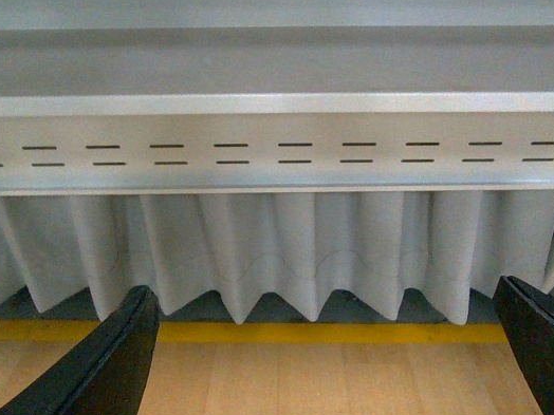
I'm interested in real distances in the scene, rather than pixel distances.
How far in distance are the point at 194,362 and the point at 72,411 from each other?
28.91 inches

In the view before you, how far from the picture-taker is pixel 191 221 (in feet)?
2.468

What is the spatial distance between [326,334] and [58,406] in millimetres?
771

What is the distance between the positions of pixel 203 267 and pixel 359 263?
0.301 metres

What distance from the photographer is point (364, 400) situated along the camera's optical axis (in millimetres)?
695

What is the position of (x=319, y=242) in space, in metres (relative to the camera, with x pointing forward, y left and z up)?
(0.809, -0.082, -0.066)

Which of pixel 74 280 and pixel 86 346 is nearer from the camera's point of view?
pixel 86 346

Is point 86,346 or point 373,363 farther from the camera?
point 373,363

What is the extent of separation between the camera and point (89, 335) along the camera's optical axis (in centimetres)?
8.1

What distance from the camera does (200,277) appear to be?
82.0 cm

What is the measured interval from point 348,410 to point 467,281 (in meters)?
0.307

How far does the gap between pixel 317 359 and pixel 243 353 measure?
13.3 cm

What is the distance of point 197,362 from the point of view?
2.458ft

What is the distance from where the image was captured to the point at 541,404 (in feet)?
0.282

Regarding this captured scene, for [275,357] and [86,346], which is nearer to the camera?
[86,346]

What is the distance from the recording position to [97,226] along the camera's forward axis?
2.352 feet

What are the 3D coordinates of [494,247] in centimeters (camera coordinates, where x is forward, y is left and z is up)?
(74.3, -38.3, -7.1)

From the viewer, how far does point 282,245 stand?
76.2cm

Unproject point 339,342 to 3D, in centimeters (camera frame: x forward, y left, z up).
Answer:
(78.1, -11.6, -24.9)

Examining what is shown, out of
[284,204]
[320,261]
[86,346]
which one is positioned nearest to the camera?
[86,346]

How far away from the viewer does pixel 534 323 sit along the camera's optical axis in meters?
0.086

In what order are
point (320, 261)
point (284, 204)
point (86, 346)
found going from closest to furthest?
point (86, 346) → point (284, 204) → point (320, 261)

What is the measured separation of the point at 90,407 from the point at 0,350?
859 mm
